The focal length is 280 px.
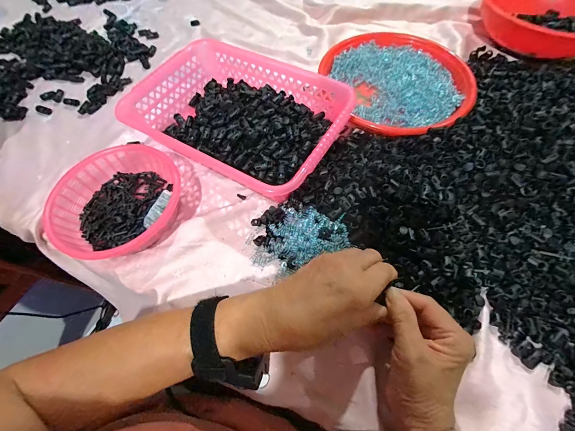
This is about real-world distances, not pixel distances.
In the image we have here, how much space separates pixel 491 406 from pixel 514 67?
0.507m

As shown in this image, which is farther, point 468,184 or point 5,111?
point 5,111

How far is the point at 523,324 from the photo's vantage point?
0.996 ft

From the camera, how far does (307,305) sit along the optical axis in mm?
235

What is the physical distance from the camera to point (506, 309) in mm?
311

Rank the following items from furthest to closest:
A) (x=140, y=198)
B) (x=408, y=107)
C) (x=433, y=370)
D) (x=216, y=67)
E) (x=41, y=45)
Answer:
(x=41, y=45), (x=216, y=67), (x=408, y=107), (x=140, y=198), (x=433, y=370)

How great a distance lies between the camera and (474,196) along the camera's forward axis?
350 mm

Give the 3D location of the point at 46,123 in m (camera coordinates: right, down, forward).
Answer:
(-0.441, -0.169, 0.509)

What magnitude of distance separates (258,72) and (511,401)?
1.762 ft

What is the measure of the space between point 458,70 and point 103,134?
0.619 metres

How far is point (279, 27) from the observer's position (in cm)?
61.5

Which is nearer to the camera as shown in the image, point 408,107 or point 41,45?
point 408,107

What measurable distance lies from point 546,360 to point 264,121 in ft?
1.448

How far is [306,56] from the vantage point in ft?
1.819

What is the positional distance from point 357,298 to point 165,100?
1.425 ft

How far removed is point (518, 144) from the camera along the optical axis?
0.369 m

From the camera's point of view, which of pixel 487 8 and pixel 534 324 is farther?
pixel 487 8

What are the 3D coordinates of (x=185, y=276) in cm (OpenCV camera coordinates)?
(-13.0, 7.8, 35.4)

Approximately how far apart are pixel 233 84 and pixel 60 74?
37.0 centimetres

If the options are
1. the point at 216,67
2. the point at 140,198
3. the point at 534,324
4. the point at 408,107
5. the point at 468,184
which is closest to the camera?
the point at 534,324

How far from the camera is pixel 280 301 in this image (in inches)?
9.58

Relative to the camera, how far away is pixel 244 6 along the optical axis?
2.176 ft

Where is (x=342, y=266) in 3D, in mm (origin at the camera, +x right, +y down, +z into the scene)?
(47, 44, 242)
